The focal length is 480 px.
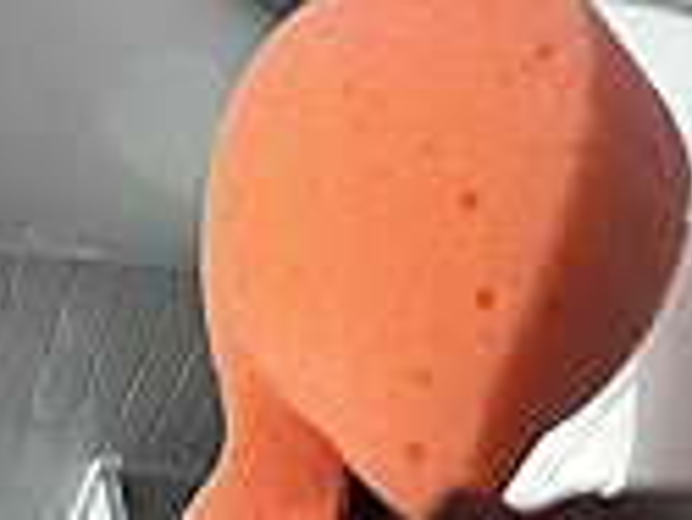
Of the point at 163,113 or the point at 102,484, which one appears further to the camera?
the point at 102,484

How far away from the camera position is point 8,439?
0.77 meters

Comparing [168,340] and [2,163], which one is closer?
[2,163]

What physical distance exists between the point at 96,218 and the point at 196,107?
168 mm

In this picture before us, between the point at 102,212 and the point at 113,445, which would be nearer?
the point at 102,212

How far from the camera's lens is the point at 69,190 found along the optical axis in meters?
0.50

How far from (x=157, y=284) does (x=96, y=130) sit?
0.34 metres

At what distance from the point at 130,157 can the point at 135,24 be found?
13.4 centimetres

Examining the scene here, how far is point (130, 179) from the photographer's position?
0.52 m

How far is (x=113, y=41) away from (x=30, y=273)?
1.270 ft

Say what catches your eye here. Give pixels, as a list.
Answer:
- orange-red peanut-shaped foam sponge (451,251)

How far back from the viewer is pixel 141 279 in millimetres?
752

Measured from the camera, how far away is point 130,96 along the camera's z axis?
0.49m

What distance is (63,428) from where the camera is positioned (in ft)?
2.64

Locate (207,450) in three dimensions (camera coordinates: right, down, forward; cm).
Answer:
(-29.1, 40.2, 99.1)

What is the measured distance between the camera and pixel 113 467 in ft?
2.87

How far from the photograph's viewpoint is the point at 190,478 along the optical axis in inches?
37.83

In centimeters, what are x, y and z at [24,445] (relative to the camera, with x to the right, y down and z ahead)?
(-55.1, 31.9, 78.3)
